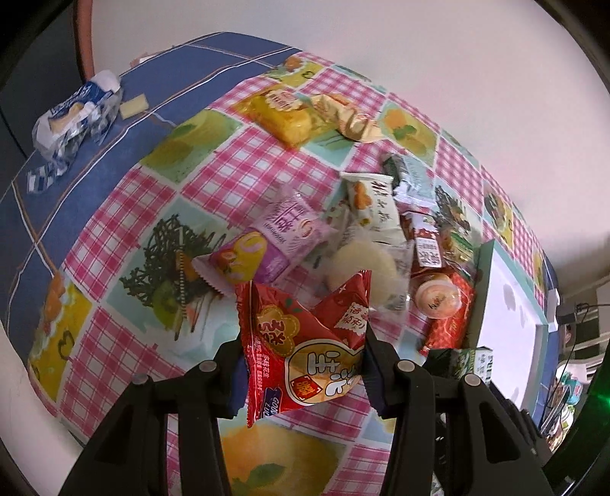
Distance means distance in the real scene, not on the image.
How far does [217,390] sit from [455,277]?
0.888ft

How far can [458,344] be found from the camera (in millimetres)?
210

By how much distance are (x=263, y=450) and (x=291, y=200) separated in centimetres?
20.6

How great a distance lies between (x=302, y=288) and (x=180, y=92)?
319 mm

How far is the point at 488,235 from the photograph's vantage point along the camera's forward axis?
30.9 cm

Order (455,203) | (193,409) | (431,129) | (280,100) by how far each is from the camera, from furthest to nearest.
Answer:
(431,129) > (455,203) > (280,100) > (193,409)

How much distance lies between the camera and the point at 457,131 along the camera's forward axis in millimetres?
357

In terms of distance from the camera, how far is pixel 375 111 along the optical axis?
0.32m

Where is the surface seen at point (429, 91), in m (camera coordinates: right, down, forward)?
(0.247, -0.336, 0.321)

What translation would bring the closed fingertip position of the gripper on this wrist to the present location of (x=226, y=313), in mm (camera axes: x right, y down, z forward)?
(-60, 5, 41)

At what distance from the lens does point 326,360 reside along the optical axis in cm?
8.9

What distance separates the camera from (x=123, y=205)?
0.549ft

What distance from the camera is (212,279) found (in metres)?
0.16

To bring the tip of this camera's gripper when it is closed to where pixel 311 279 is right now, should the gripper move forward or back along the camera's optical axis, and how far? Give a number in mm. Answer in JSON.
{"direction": "forward", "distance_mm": 68}

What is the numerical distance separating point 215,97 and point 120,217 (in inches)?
8.08

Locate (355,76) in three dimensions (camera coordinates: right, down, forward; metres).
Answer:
(0.098, -0.354, 0.337)

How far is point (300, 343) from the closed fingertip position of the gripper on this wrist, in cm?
4.3

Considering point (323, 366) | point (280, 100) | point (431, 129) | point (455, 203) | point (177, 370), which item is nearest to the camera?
point (323, 366)

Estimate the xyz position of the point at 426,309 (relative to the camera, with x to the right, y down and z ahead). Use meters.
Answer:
(0.126, 0.049, 0.214)

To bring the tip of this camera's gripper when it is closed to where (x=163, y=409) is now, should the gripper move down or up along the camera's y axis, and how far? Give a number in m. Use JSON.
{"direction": "down", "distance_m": 0.018}

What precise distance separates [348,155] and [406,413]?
0.28m

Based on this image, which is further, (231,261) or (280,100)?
(280,100)

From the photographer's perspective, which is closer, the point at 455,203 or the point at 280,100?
the point at 280,100

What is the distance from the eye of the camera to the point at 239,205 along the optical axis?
0.20m

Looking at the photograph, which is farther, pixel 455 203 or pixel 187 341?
pixel 455 203

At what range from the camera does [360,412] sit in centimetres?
17.1

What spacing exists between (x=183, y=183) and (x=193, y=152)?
0.04 metres
